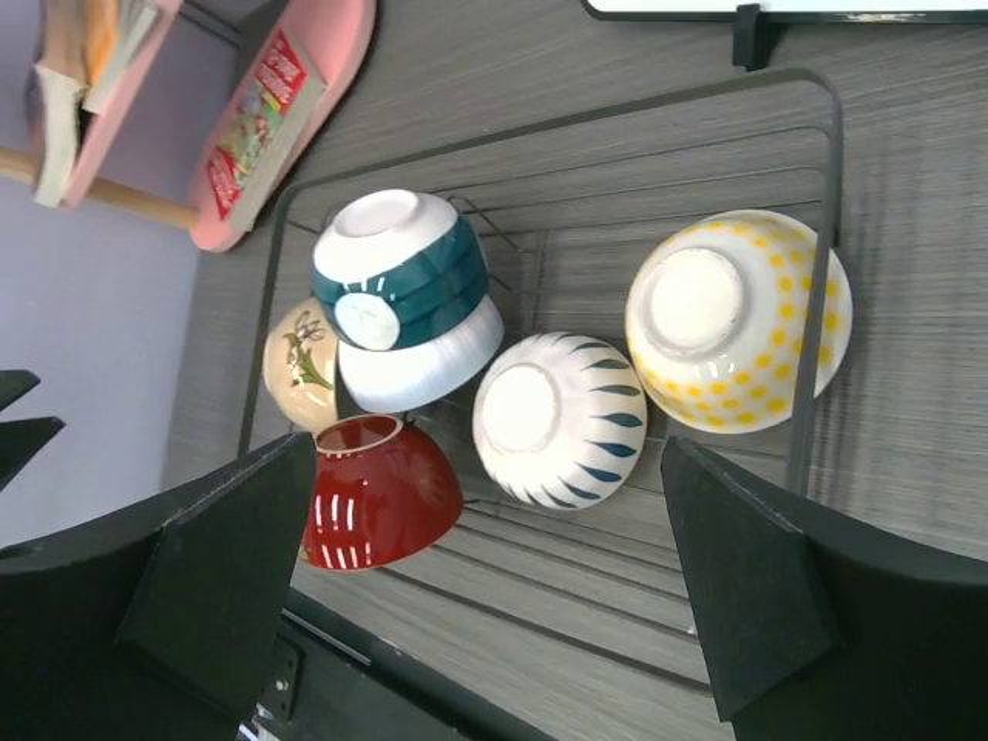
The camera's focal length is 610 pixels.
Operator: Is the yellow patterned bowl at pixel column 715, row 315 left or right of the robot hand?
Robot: It's right for the yellow patterned bowl at pixel column 715, row 315.
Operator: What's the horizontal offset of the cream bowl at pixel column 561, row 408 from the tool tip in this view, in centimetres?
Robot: Looks like 3.8 centimetres to the right.
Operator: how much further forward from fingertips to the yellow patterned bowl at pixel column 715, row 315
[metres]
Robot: 0.119 metres ahead.
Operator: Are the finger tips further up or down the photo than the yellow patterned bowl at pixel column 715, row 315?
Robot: The finger tips are further down in the photo.
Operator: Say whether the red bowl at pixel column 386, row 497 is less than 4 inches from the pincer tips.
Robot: nope
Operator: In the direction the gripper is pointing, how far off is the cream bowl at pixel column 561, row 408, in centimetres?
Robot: 11.6 centimetres ahead.
